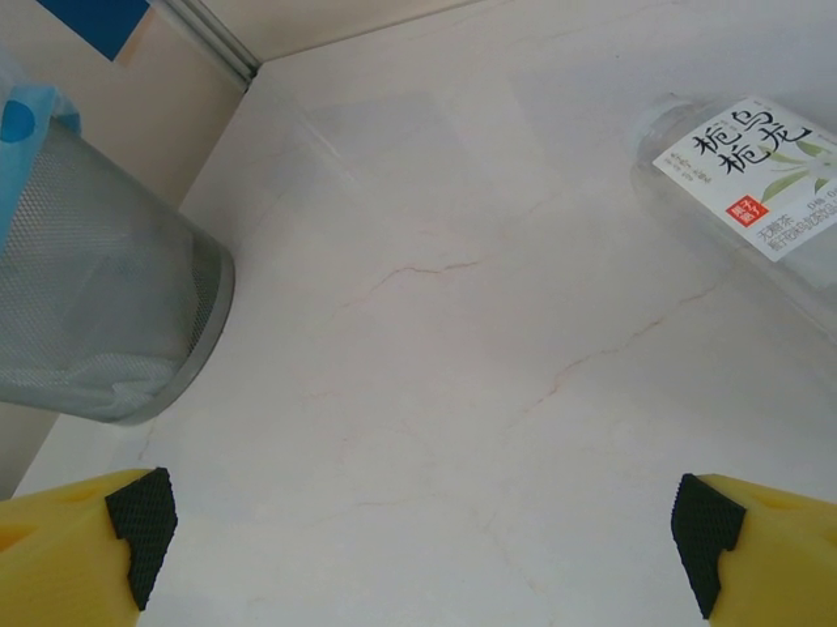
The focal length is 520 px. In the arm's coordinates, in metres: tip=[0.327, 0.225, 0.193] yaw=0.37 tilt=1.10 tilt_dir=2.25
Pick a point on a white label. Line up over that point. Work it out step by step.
White label: at (752, 163)
Going straight down, the gripper lands at: (630, 572)
Error right in the picture ≈ 0.094 m
Error up in the picture ≈ 0.153 m
Picture right, in the arm's axes = (cos(yaw), sin(yaw)) = (cos(0.37), sin(0.37)) = (0.932, 0.362)
Picture up, in the arm's axes = (-sin(yaw), cos(yaw)) = (-0.362, 0.932)
Move = error right × picture right + error up × picture up = 0.094 × (0.932, 0.362) + 0.153 × (-0.362, 0.932) = (0.032, 0.177) m
New position = tip + move = (0.327, 0.225) + (0.032, 0.177) = (0.359, 0.402) m
Length of the move = √(0.032² + 0.177²) = 0.180 m
Lined up already (within 0.02 m)? 0.180 ≥ 0.02, so no
